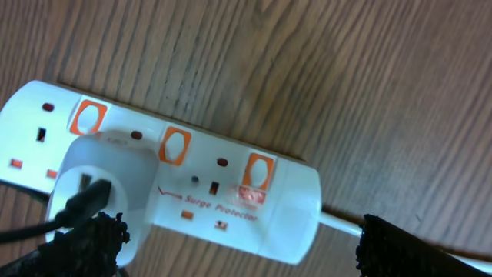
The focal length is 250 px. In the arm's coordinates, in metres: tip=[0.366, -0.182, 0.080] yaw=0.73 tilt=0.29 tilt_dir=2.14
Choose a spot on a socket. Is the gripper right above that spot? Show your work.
Socket: pixel (192, 185)
Spot straight below the gripper: (239, 180)
Offset right in the picture ≈ -0.029 m
Offset up in the picture ≈ -0.002 m
Picture right, in the arm's axes = (cos(yaw), sin(yaw)) = (cos(0.73), sin(0.73)) = (0.745, 0.667)
Picture up, in the arm's axes = (-sin(yaw), cos(yaw)) = (-0.667, 0.745)
Move = offset right × picture right + offset up × picture up = -0.029 × (0.745, 0.667) + (-0.002) × (-0.667, 0.745) = (-0.020, -0.021) m
New position = tip + move = (0.366, -0.182) + (-0.020, -0.021) = (0.346, -0.203) m
Distance to move = √((-0.020)² + (-0.021)²) = 0.029 m
Lined up (within 0.02 m)? 0.029 ≥ 0.02, so no
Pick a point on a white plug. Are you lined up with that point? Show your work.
White plug: pixel (100, 177)
Spot straight below the gripper: (239, 180)
Offset right in the picture ≈ -0.067 m
Offset up in the picture ≈ 0.013 m
Picture right, in the arm's axes = (cos(yaw), sin(yaw)) = (cos(0.73), sin(0.73)) = (0.745, 0.667)
Picture up, in the arm's axes = (-sin(yaw), cos(yaw)) = (-0.667, 0.745)
Move = offset right × picture right + offset up × picture up = -0.067 × (0.745, 0.667) + 0.013 × (-0.667, 0.745) = (-0.059, -0.035) m
New position = tip + move = (0.366, -0.182) + (-0.059, -0.035) = (0.307, -0.217) m
Distance to move = √((-0.059)² + (-0.035)²) = 0.069 m
Lined up (within 0.02 m)? 0.069 ≥ 0.02, so no
